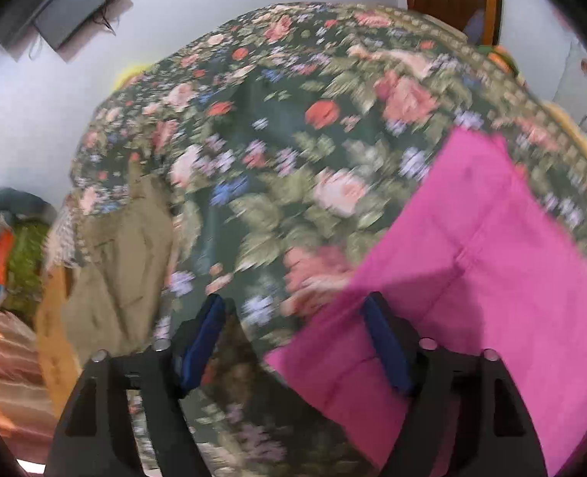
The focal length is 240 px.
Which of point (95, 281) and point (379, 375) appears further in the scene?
point (95, 281)

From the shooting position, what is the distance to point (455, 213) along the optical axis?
0.105 meters

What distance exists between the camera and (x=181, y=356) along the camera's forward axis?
2.72 inches

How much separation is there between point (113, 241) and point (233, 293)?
278 mm

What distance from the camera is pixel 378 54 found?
171 mm

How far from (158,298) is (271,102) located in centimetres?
22.0

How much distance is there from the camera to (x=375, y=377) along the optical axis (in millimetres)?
87

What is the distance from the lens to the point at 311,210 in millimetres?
144

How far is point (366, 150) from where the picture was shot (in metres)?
0.152

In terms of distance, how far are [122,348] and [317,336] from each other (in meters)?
0.276

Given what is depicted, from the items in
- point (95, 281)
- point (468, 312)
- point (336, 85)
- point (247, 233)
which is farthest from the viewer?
point (95, 281)

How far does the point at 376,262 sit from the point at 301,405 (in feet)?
0.277

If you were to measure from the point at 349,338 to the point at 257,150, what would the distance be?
13.7cm

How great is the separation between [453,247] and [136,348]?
33.6cm

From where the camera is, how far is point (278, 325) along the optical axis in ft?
0.382

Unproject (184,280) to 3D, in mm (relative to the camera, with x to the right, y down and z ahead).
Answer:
(-73, 28, 144)

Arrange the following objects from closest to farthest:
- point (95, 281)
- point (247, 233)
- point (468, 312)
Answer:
point (468, 312)
point (247, 233)
point (95, 281)

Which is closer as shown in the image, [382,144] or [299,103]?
[382,144]

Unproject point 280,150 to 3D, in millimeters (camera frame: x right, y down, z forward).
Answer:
(-9, -64, 164)

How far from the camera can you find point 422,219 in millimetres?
113

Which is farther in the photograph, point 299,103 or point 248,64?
point 248,64

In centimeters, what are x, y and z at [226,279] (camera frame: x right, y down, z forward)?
(-3.9, 2.4, 13.3)

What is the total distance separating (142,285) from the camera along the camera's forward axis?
22.9 centimetres
